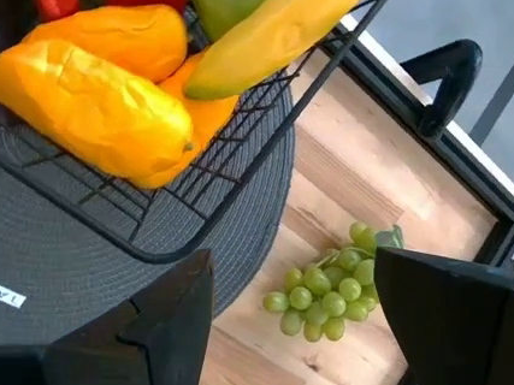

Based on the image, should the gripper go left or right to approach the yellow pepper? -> left
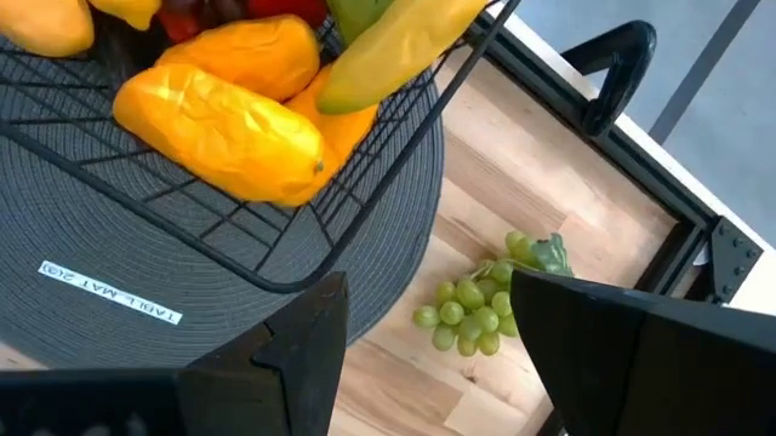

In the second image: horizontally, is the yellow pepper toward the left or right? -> left
